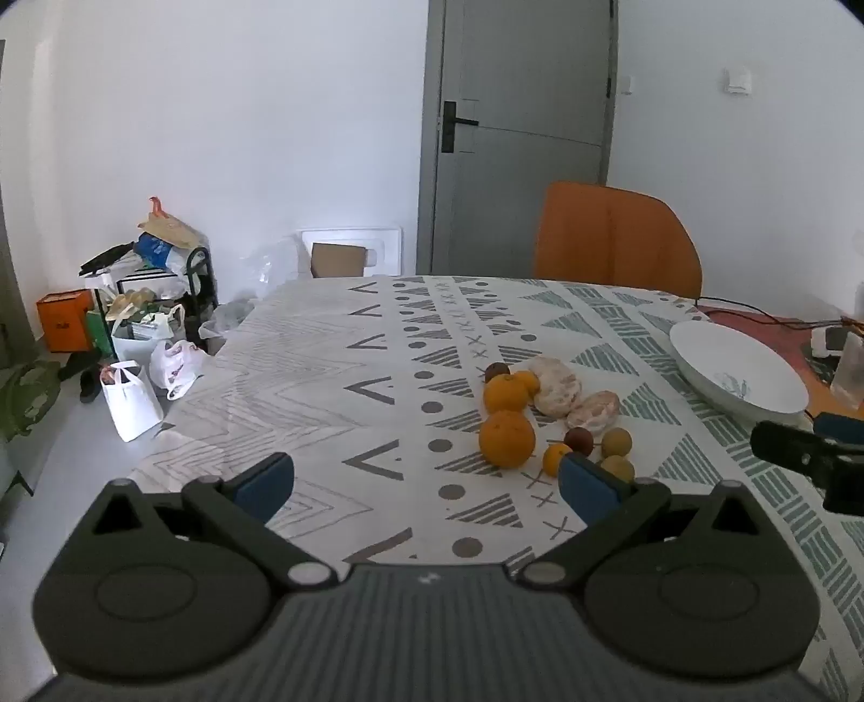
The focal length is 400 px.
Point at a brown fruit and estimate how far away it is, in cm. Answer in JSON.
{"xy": [616, 442], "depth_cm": 28.6}
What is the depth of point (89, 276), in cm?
140.3
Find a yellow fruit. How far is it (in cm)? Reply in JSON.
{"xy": [508, 439], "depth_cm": 27.3}
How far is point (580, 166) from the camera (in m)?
1.64
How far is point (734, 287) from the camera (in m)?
0.96
